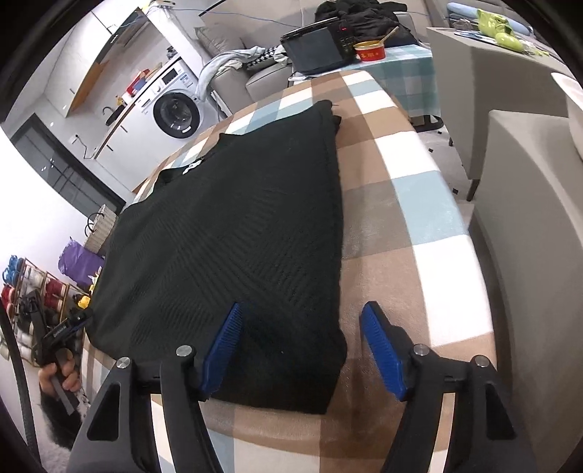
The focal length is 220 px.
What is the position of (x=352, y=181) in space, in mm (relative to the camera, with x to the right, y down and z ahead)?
(46, -61, 191)

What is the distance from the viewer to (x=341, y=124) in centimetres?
24.9

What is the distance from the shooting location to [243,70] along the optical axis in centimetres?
121.2

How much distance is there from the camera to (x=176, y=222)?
0.879ft

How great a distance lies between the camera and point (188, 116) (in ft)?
5.122

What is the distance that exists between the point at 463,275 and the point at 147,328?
28.9 cm

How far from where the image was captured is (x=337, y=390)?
0.114 m

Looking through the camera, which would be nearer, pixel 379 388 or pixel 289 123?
pixel 379 388

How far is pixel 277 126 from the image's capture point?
274 millimetres

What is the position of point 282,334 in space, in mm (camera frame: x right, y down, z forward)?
(-11, 53, 133)

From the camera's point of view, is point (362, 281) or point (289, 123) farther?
point (289, 123)

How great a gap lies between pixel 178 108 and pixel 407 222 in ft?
7.133

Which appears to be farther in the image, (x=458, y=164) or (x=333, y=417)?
(x=458, y=164)

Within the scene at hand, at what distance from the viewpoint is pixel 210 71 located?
1089mm

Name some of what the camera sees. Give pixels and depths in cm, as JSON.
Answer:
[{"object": "cover", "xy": [400, 218], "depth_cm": 15.4}]

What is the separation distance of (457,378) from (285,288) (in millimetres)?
117

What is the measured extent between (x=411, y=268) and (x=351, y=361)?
7.0cm

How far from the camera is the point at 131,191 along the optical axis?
7.870 ft
